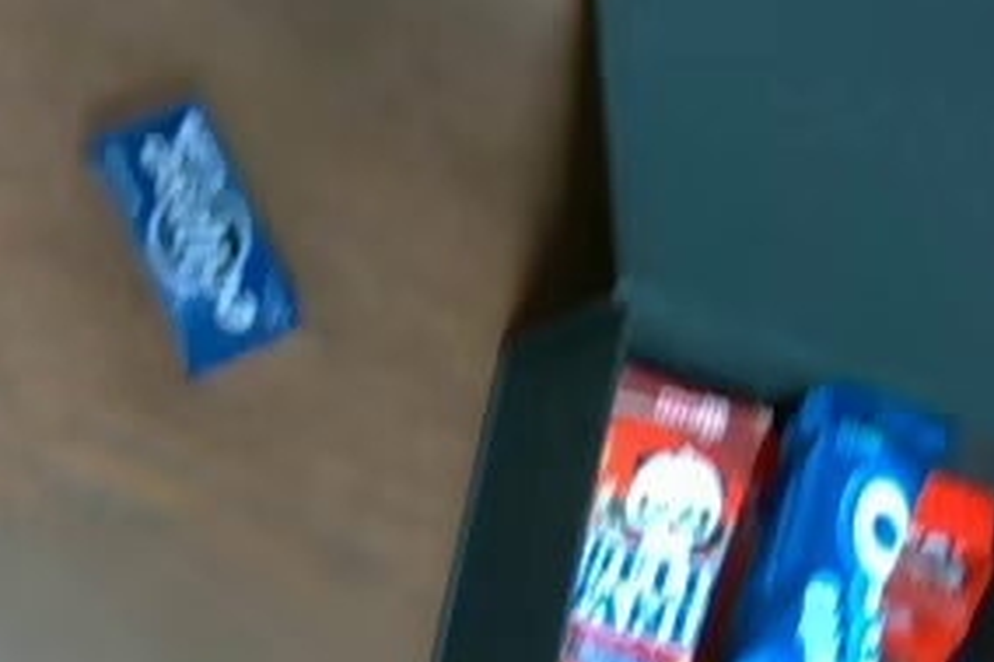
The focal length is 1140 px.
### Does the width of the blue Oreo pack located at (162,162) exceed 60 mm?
No.

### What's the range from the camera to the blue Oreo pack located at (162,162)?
About 34 cm.

